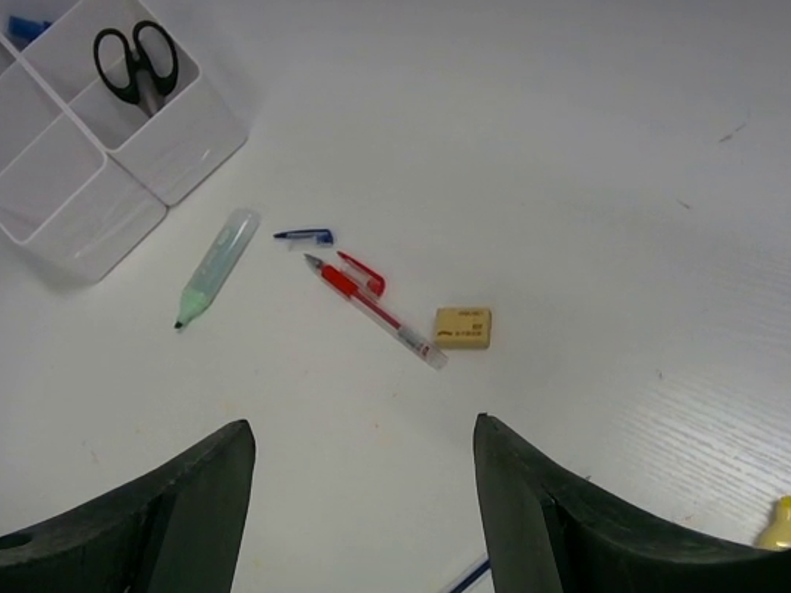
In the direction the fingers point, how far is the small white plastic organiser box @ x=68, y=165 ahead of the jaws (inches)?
12.4 inches
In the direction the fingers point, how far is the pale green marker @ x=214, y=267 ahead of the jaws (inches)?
9.6 inches
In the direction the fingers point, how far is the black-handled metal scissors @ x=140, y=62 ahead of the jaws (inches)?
14.1 inches
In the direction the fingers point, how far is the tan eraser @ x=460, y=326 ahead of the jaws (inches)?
6.1 inches
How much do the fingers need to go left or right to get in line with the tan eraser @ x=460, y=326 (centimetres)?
5.2 centimetres to the right
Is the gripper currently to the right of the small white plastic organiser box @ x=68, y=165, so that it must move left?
yes
